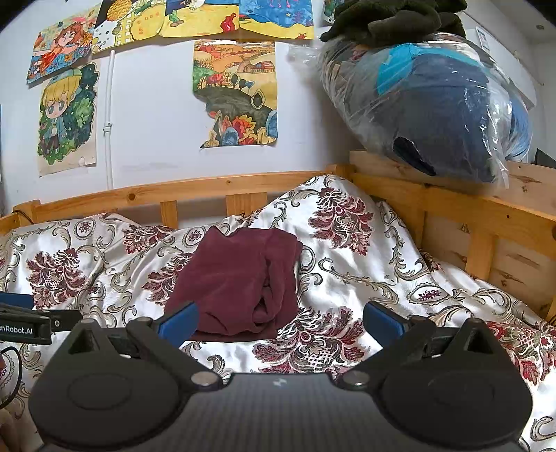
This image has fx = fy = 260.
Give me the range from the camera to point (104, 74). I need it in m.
0.541
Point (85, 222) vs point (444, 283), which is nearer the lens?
point (444, 283)
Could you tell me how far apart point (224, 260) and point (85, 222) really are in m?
0.434
